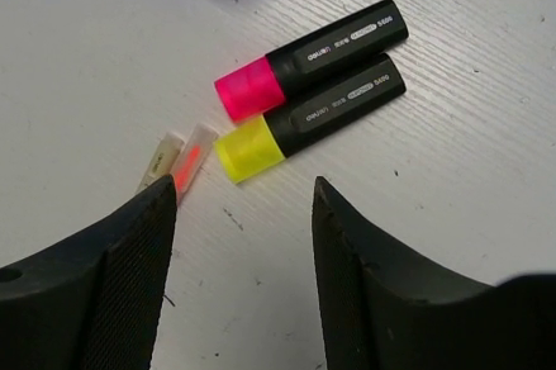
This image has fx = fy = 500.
Could you estimate how far the yellow cap is from the fingertips of the gripper, in metres? Leave out the unit. 0.112
